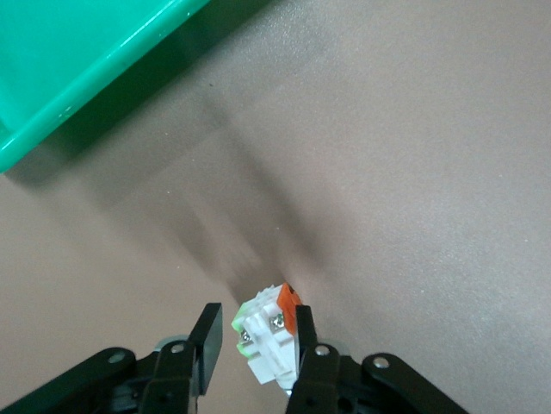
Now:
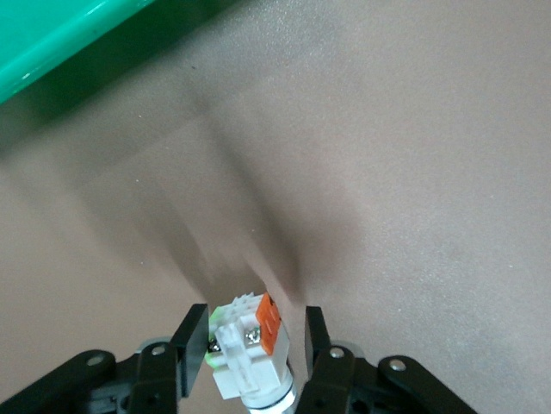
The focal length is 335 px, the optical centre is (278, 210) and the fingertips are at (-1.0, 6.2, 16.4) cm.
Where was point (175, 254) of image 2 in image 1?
[206, 257]
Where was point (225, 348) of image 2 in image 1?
[254, 336]
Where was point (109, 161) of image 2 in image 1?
[142, 177]
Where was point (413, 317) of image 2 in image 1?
[436, 297]
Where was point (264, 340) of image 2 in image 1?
[287, 324]
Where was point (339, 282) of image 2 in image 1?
[362, 269]
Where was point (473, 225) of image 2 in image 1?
[485, 204]
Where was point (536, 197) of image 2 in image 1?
[543, 172]
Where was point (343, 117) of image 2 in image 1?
[352, 116]
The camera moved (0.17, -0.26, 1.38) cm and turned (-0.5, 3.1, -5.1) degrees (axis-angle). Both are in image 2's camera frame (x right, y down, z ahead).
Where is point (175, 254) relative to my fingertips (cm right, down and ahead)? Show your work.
In image 1: (206, 257)
Lens distortion: small
Without the rotation = (206, 257) rotated by (0.5, -3.1, 5.1) degrees = (183, 247)
Shift in x = 183 - 175 = 8 px, too small to triangulate
Depth: about 18.3 cm
Right of the camera = (x - centre x) * depth / focal length = (175 - 278) * 18.3 / 335 = -5.6 cm
Down from the camera = (y - centre y) * depth / focal length = (254 - 210) * 18.3 / 335 = 2.4 cm
From the fingertips = (right, down, depth) - fingertips = (-5.6, 2.4, 18.3) - (-1.0, 6.2, 16.4) = (-4.6, -3.8, 1.9) cm
Would the fingertips close on that exact spot? no
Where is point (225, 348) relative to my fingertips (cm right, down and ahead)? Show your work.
In image 1: (254, 336)
Lens distortion: small
Without the rotation = (254, 336) rotated by (0.5, -3.1, 5.1) degrees = (225, 330)
Shift in y = 330 - 348 = -18 px
Pixels from centre = 330 - 210 = 120 px
Depth = (focal length * move down - pixels from centre * move ahead) / shift = (335 * (-0.26) - 120 * 1.38) / (-18) = (-87.1 - 165.6) / (-18) = -252.7 / (-18) = 14.0 cm
Right of the camera = (x - centre x) * depth / focal length = (225 - 278) * 14.0 / 335 = -2.2 cm
Down from the camera = (y - centre y) * depth / focal length = (348 - 210) * 14.0 / 335 = 5.8 cm
From the fingertips = (right, down, depth) - fingertips = (-2.2, 5.8, 14.0) - (-1.0, 6.2, 16.4) = (-1.2, -0.4, -2.4) cm
Would the fingertips close on that exact spot? yes
